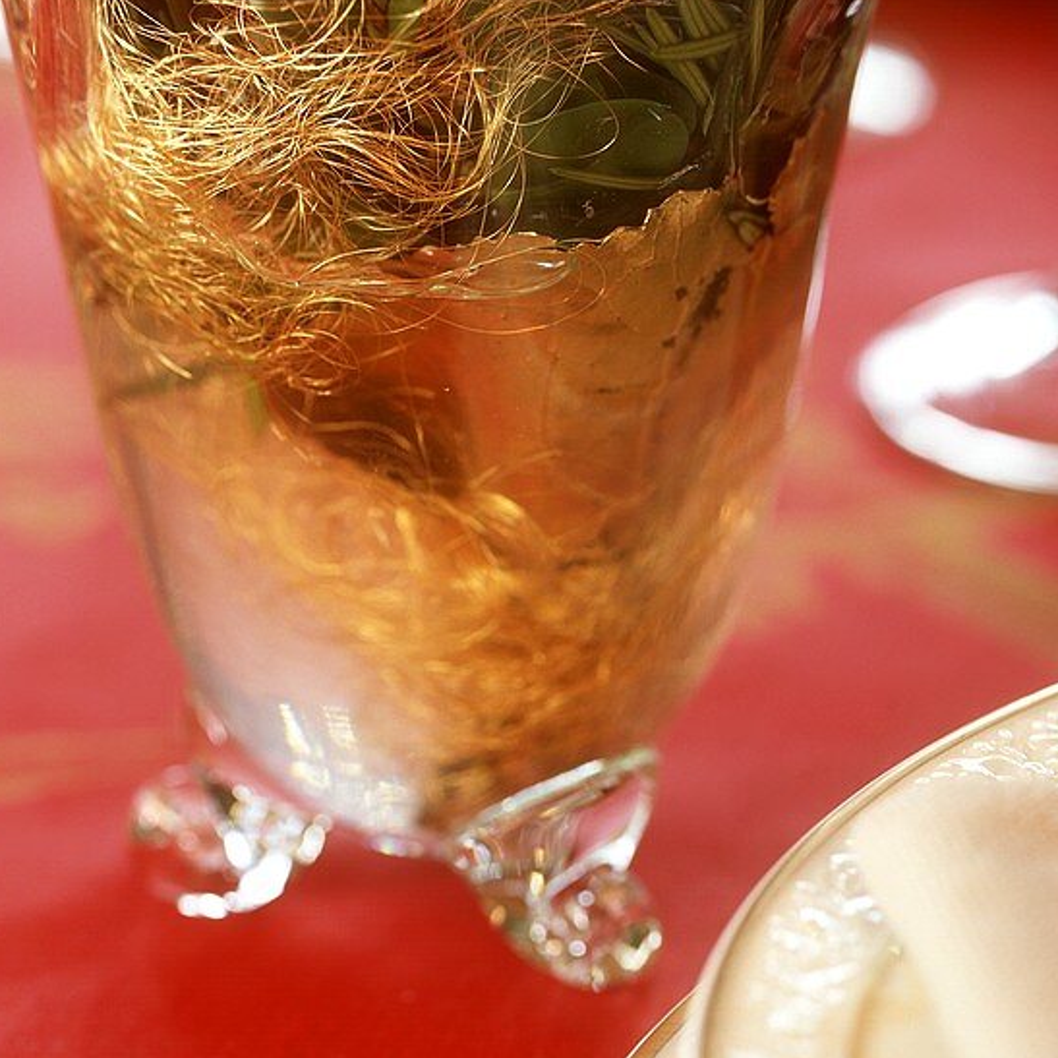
The glass foot at (571, 873) is roughly 16 mm across.
Looking through the camera, the glass foot at (571, 873) is about 376 mm away.
From the glass foot at (571, 873) to the clear glass tumbler at (436, 302) it is 69 mm.
